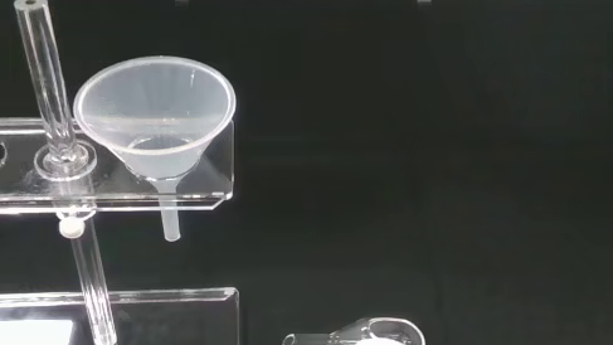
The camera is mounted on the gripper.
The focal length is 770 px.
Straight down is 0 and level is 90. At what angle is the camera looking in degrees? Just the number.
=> 49
